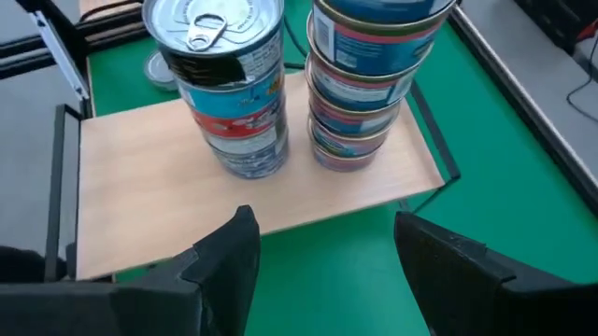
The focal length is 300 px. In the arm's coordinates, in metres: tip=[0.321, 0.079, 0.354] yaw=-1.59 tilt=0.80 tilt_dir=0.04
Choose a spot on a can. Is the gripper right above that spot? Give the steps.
Can: at (372, 49)
Spot straight below the gripper: (326, 288)
Offset right in the picture: about 0.026 m
Offset up in the picture: about 0.105 m
Picture right, in the arm's axes = (cos(yaw), sin(yaw)) = (cos(-1.59), sin(-1.59)) = (-0.019, -1.000)
Picture up, in the arm's axes = (-sin(yaw), cos(yaw)) = (1.000, -0.019)
Move = offset right * picture right + offset up * picture up = 0.026 * (-0.019, -1.000) + 0.105 * (1.000, -0.019) = (0.105, -0.028) m
New position = tip + move = (0.321, 0.079) + (0.105, -0.028) = (0.426, 0.051) m
Distance to move = sqrt(0.105^2 + (-0.028)^2) = 0.109 m
Lined up (within 0.02 m)? 0.109 >= 0.02, so no
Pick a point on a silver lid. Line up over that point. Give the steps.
Silver lid: at (204, 27)
Spot straight below the gripper: (326, 288)
Offset right in the picture: about -0.071 m
Offset up in the picture: about 0.124 m
Picture right, in the arm's axes = (cos(yaw), sin(yaw)) = (cos(-1.59), sin(-1.59)) = (-0.019, -1.000)
Picture up, in the arm's axes = (-sin(yaw), cos(yaw)) = (1.000, -0.019)
Move = offset right * picture right + offset up * picture up = -0.071 * (-0.019, -1.000) + 0.124 * (1.000, -0.019) = (0.125, 0.069) m
New position = tip + move = (0.321, 0.079) + (0.125, 0.069) = (0.446, 0.148) m
Distance to move = sqrt(0.125^2 + 0.069^2) = 0.143 m
Lined up already (within 0.02 m)? 0.143 >= 0.02, so no
